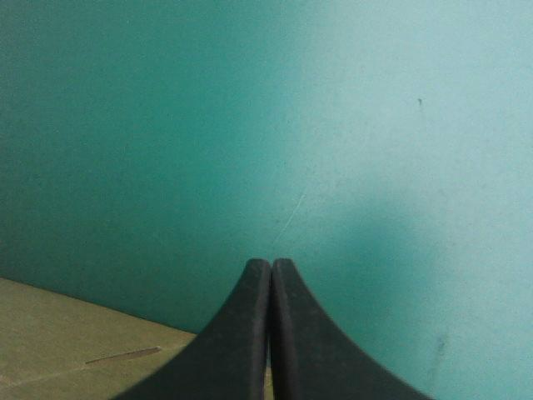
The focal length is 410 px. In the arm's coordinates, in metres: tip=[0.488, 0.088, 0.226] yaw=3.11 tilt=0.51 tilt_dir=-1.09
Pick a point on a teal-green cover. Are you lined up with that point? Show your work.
Teal-green cover: at (186, 139)
Going straight down, the gripper lands at: (326, 249)
Offset right in the picture ≈ -0.101 m
Offset up in the picture ≈ 0.074 m
Picture right, in the arm's axes = (cos(yaw), sin(yaw)) = (cos(3.11), sin(3.11)) = (-1.000, 0.032)
Picture up, in the arm's axes = (-sin(yaw), cos(yaw)) = (-0.032, -1.000)
Move = offset right × picture right + offset up × picture up = -0.101 × (-1.000, 0.032) + 0.074 × (-0.032, -1.000) = (0.099, -0.077) m
Goal = tip + move = (0.488, 0.088) + (0.099, -0.077) = (0.587, 0.011) m
Length of the move = √(0.099² + (-0.077)²) = 0.125 m
Lined up (within 0.02 m)? 0.125 ≥ 0.02, so no
